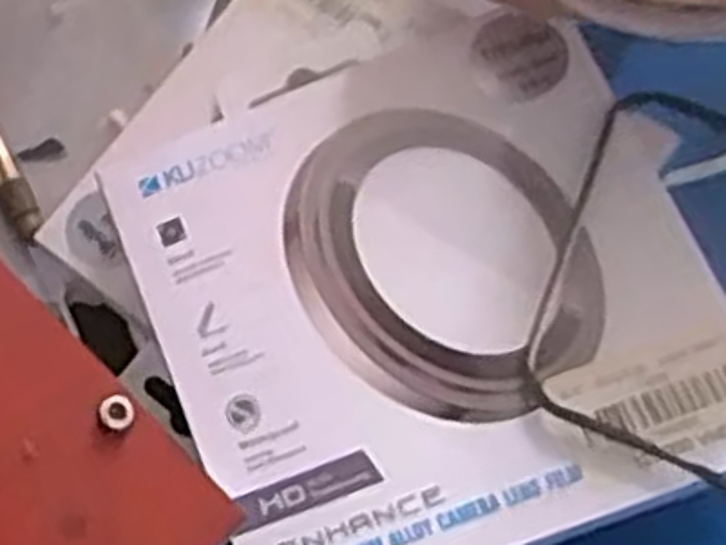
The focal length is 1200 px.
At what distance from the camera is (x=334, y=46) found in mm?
287

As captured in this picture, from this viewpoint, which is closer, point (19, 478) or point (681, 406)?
point (19, 478)

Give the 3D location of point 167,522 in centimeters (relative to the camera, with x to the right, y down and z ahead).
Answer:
(-3.4, 4.4, 20.9)

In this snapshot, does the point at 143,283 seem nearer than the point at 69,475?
No

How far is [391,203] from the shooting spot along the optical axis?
25.0 cm

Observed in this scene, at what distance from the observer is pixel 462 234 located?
0.248m

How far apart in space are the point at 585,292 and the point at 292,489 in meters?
0.068

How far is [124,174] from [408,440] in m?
0.083

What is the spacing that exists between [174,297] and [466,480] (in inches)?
2.69

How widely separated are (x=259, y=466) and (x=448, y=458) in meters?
0.036

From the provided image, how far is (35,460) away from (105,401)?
0.055ft

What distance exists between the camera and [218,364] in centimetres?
24.3

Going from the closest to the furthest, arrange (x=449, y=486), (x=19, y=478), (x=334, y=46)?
(x=19, y=478)
(x=449, y=486)
(x=334, y=46)

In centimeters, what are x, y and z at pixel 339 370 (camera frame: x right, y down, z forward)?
(-0.5, 1.9, 24.1)

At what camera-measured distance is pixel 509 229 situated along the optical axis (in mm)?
248

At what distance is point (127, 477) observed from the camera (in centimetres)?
21.1

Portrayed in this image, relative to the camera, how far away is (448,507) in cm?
23.5

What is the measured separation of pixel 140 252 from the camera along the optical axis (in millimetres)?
252

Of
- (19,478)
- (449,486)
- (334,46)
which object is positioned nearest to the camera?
(19,478)

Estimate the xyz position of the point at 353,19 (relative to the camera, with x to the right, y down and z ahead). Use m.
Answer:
(-0.003, -0.060, 0.290)

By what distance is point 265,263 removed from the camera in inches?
9.83

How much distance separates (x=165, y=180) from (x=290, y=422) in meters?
0.059
